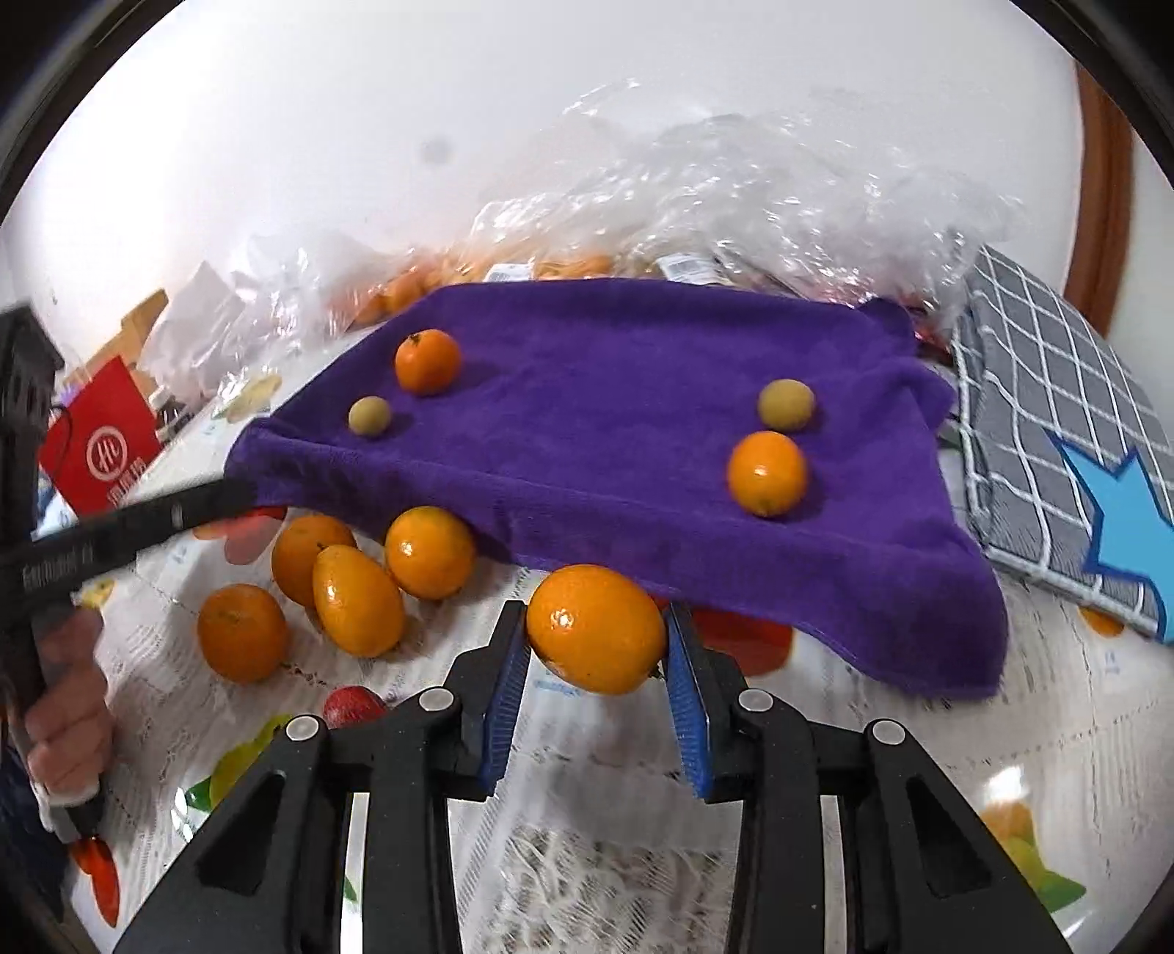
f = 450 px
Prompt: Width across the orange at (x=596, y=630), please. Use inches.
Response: Best guess: 1.4 inches.

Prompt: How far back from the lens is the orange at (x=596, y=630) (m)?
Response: About 0.102 meters from the camera.

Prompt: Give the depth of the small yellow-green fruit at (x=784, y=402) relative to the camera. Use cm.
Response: That's 19.5 centimeters.

